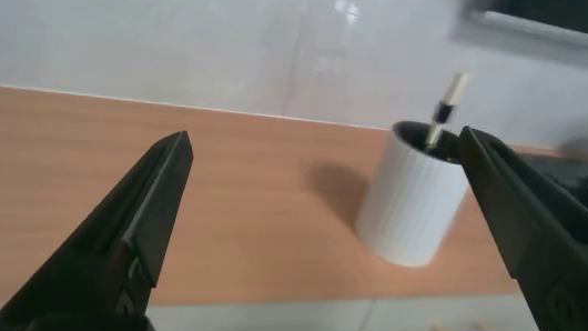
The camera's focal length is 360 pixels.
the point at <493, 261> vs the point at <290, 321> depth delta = 139 millimetres
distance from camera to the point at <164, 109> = 896 millimetres
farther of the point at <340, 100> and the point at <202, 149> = The point at <340, 100>
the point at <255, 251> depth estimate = 543 millimetres
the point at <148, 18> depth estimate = 809 millimetres
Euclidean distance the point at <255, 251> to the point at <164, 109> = 515 millimetres
